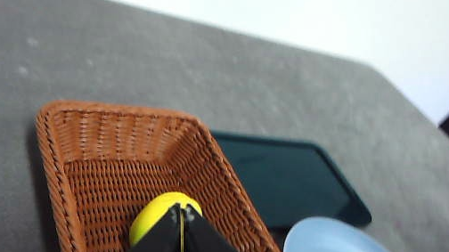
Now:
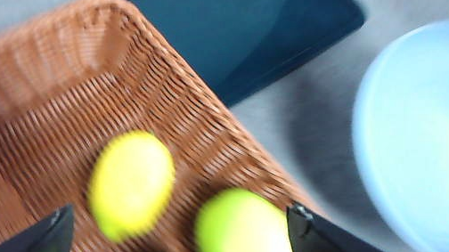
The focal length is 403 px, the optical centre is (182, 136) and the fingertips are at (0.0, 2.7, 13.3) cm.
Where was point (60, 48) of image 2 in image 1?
[146, 134]
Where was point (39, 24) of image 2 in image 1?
[143, 110]
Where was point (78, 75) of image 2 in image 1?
[148, 160]
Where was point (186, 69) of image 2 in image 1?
[232, 175]
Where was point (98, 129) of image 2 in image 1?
[149, 195]
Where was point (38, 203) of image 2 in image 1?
[88, 218]
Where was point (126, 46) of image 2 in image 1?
[190, 152]
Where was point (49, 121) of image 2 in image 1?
[116, 172]
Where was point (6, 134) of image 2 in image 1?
[85, 165]
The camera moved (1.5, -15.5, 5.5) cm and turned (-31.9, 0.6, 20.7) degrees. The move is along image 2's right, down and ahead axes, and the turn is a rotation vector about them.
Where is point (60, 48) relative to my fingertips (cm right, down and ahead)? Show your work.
Match in image 1: (146, 134)
Lens distortion: small
Without the rotation = (146, 134) rotated by (31.9, -0.6, -20.7) degrees = (92, -94)
Parallax in y = -94 - 48 = -142 px
Pixels from centre = -94 - 136 = -230 px
Depth = (focal length × move down - pixels from centre × move ahead) / parallax = (403 × (-15.5) - (-230) × 5.5) / (-142) = (-6246.5 - (-1265)) / (-142) = -4981.5 / (-142) = 35.1 cm
Right of the camera = (x - centre x) × depth / focal length = (60 - 182) × 35.1 / 403 = -10.6 cm
Down from the camera = (y - centre y) × depth / focal length = (48 - 136) × 35.1 / 403 = -7.7 cm
From the fingertips = (right, down, depth) - fingertips = (-10.6, -7.7, 35.1) - (0.0, 2.7, 13.3) = (-10.6, -10.4, 21.8) cm
Between the fingers? no
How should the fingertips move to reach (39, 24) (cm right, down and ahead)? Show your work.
Match in image 1: (143, 110)
Lens distortion: small
Without the rotation = (143, 110) rotated by (31.9, -0.6, -20.7) degrees = (75, -124)
Parallax in y = -124 - 24 = -148 px
Pixels from centre = -124 - 136 = -260 px
Depth = (focal length × move down - pixels from centre × move ahead) / parallax = (403 × (-15.5) - (-260) × 5.5) / (-148) = (-6246.5 - (-1430)) / (-148) = -4816.5 / (-148) = 32.5 cm
Right of the camera ≈ -11.4 cm
Down from the camera ≈ -9.0 cm
From the fingertips = (right, down, depth) - fingertips = (-11.4, -9.0, 32.5) - (0.0, 2.7, 13.3) = (-11.4, -11.7, 19.2) cm
Between the fingers? no
